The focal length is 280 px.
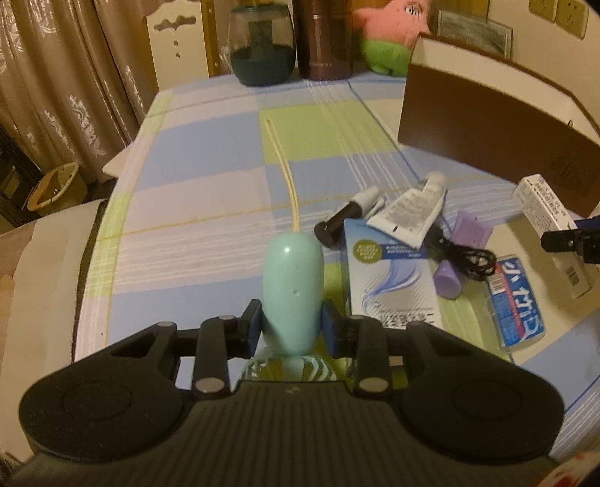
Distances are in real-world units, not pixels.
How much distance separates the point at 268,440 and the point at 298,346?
0.087m

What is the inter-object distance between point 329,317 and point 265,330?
36mm

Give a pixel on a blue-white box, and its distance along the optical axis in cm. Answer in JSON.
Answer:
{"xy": [390, 277], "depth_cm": 18.6}

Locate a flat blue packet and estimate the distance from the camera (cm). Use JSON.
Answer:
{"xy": [514, 311], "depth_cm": 16.5}

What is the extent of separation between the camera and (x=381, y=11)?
0.397 m

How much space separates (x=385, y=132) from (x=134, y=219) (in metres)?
0.347

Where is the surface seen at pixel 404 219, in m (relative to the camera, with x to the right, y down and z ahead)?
(0.089, -0.015, 0.211)

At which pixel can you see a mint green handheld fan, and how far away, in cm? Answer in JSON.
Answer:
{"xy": [293, 295], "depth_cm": 12.8}

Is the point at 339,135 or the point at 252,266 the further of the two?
the point at 339,135

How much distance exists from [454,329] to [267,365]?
16.2cm

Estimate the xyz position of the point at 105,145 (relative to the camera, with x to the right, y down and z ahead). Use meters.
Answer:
(-1.111, -0.549, 1.337)

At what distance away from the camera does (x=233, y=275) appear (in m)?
0.239

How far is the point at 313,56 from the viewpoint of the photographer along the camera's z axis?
43.6cm

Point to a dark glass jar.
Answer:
[260,41]

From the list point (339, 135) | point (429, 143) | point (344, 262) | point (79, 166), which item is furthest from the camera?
point (79, 166)

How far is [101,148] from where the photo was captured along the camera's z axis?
1.338 metres

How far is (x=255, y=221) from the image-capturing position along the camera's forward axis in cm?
27.4

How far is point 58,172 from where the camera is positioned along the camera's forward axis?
130.3cm

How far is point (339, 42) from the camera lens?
0.416m

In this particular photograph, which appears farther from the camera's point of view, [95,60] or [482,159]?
[95,60]

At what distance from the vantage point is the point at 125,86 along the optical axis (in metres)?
1.123

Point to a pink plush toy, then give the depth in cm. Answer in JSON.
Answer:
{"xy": [390, 33], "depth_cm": 39.6}

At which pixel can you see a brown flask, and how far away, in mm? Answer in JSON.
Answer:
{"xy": [324, 38], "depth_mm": 404}
